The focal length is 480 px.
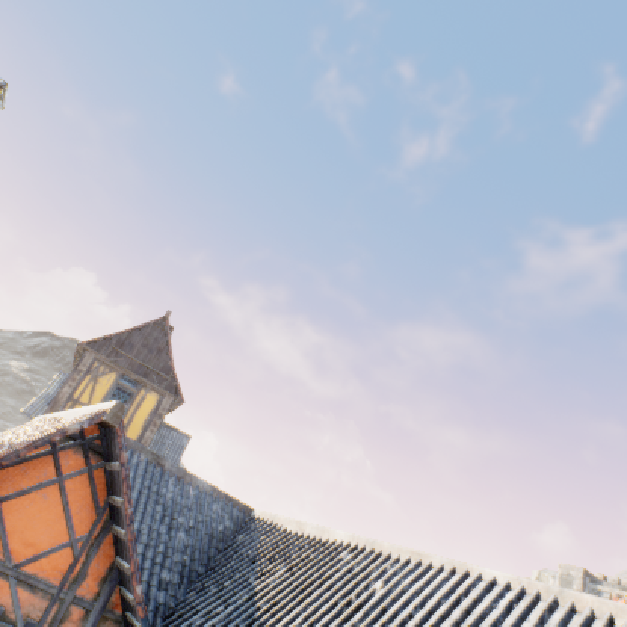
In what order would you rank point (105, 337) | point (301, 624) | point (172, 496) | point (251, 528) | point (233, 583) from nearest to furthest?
point (301, 624) → point (233, 583) → point (172, 496) → point (251, 528) → point (105, 337)

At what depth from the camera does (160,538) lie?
8806 mm

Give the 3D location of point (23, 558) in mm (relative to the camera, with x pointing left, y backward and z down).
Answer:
(3919, -6204, 3279)

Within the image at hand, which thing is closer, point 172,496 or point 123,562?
point 123,562

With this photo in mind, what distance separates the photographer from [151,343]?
20.5 metres

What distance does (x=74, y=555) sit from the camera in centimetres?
656

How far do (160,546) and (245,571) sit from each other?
1590 mm

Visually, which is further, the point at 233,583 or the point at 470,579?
the point at 233,583

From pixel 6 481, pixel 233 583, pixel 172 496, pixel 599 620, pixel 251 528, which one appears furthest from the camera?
pixel 251 528

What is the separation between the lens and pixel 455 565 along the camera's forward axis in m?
6.94

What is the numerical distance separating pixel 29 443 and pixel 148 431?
14.1 m

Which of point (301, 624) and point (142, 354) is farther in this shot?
point (142, 354)

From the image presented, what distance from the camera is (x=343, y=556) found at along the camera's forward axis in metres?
8.10

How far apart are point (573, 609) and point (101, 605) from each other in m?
5.84

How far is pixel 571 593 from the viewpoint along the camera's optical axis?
5.84m

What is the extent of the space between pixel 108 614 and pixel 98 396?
13372mm

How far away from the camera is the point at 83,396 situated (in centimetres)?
1845

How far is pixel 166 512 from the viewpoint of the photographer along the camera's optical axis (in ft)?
30.5

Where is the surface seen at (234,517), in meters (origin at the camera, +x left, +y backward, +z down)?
(1.79, -10.60, 4.41)

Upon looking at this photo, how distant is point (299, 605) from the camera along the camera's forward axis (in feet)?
23.7

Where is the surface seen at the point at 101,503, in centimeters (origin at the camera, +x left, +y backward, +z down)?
(316, -693, 280)

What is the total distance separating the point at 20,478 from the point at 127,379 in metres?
13.7

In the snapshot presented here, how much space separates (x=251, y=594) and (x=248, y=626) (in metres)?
0.74
